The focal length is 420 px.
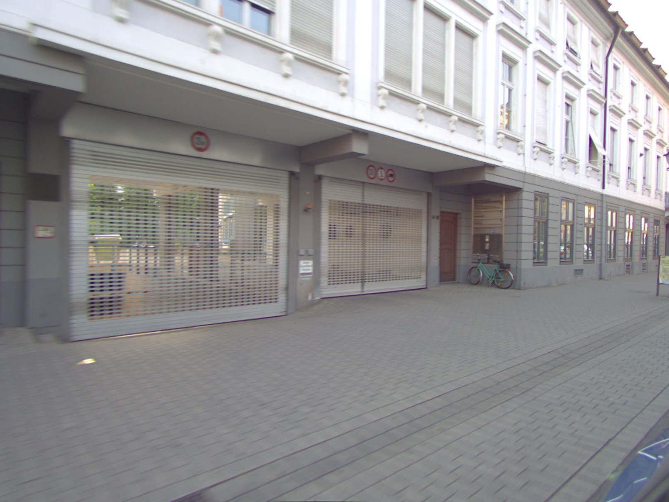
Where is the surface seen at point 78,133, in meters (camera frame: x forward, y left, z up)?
(6.91, 4.38, 1.94)

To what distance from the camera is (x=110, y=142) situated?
725 centimetres

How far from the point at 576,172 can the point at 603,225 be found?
12.6 feet

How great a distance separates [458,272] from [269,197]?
28.2 ft

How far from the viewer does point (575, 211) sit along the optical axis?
673 inches

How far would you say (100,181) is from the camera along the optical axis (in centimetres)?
720

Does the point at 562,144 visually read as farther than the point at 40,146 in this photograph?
Yes

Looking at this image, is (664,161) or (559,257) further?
(664,161)

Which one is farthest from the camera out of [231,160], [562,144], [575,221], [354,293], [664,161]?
[664,161]

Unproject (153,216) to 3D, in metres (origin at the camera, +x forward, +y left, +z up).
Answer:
(7.81, 3.47, 0.63)

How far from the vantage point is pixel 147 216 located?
7712mm

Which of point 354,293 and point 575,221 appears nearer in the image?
point 354,293

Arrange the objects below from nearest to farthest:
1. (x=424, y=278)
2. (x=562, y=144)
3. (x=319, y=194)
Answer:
(x=319, y=194)
(x=424, y=278)
(x=562, y=144)

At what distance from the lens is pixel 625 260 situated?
21580 mm

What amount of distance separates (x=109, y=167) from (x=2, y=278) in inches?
94.7

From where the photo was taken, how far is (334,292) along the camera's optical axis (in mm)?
10902

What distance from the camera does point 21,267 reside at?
6547 mm

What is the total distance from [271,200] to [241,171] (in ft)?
3.15

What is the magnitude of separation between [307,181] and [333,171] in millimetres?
886

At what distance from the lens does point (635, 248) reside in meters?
23.1

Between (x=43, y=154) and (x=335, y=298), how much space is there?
21.9 ft

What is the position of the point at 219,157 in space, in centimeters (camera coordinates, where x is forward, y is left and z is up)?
(866, 243, 189)

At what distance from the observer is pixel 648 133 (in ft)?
78.9
